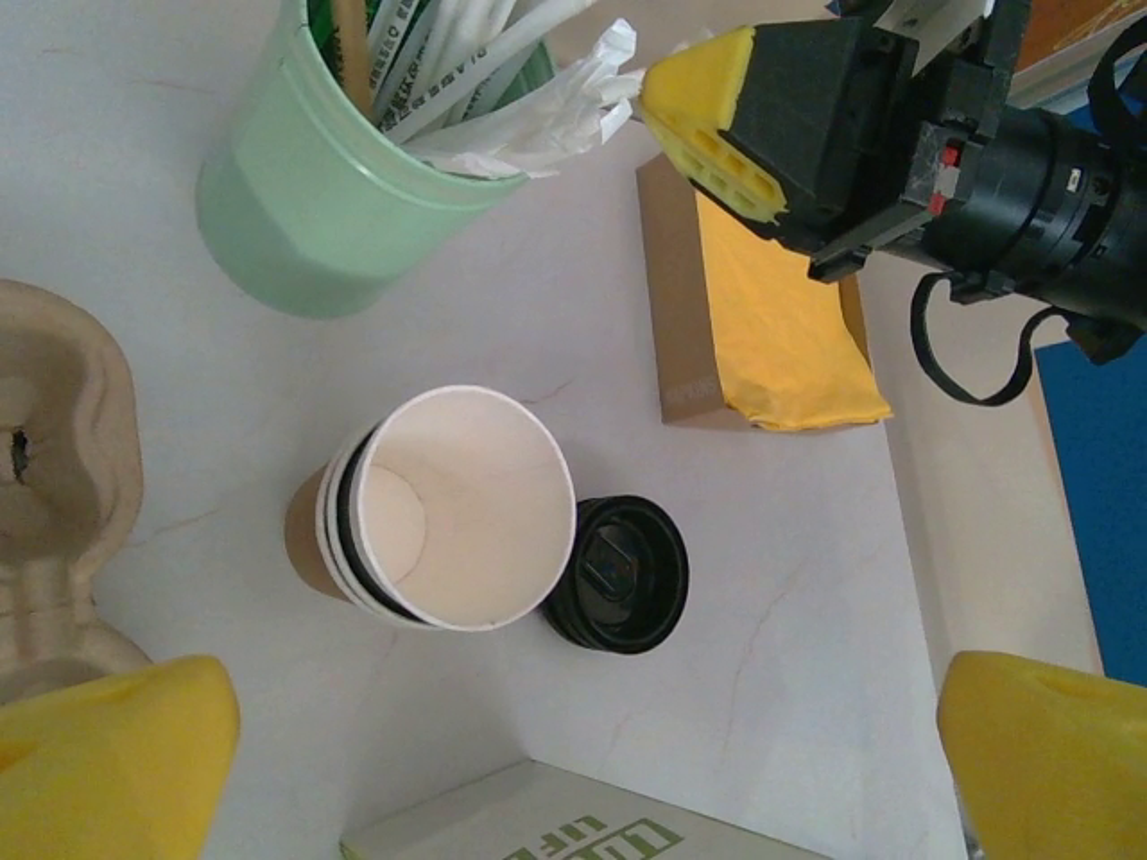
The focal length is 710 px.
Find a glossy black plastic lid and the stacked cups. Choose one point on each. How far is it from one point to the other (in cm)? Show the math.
Glossy black plastic lid: at (613, 574), depth ≈ 41.6 cm
Stacked cups: at (450, 511), depth ≈ 33.4 cm
Gap across the image ≈ 9.4 cm
Depth gap = 41.6 − 33.4 = 8.2 cm
Distance = √(gap across the image² + depth gap²) = √(9.4² + 8.2²) = 12.5 cm
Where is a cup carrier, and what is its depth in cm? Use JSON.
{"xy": [54, 450], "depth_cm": 23.6}
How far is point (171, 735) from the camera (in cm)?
8.1
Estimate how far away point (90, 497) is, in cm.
22.9
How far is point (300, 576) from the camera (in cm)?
33.6
